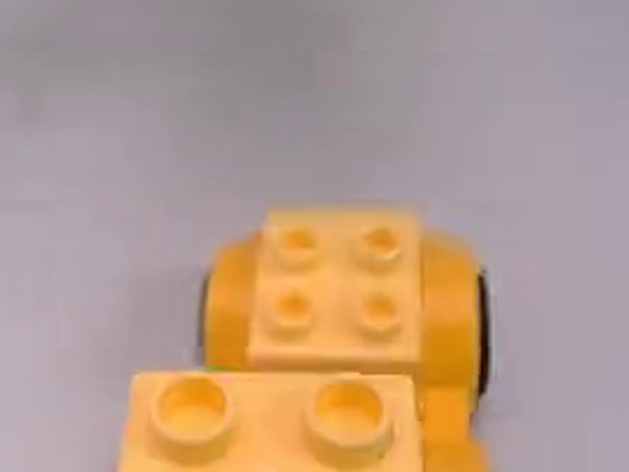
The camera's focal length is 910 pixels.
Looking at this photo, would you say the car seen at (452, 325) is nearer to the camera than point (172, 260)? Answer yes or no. Yes.
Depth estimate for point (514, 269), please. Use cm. It's roughly 22.5 centimetres from the lens.
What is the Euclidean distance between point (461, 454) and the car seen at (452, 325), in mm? I get 24 millimetres.
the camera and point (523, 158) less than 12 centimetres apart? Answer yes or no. No.
